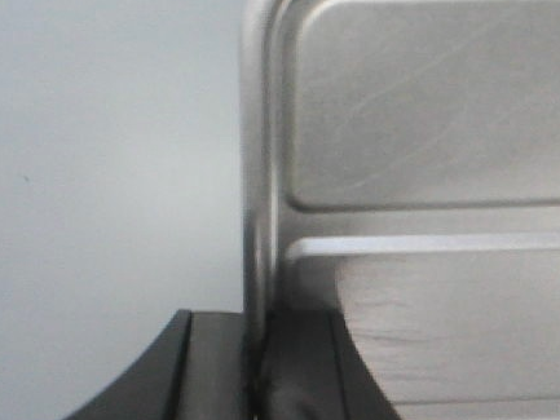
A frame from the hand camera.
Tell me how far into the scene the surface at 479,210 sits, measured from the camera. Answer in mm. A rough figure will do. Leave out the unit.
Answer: 126
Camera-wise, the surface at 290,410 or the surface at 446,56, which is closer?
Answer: surface at 290,410
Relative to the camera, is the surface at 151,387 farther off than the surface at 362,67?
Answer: No
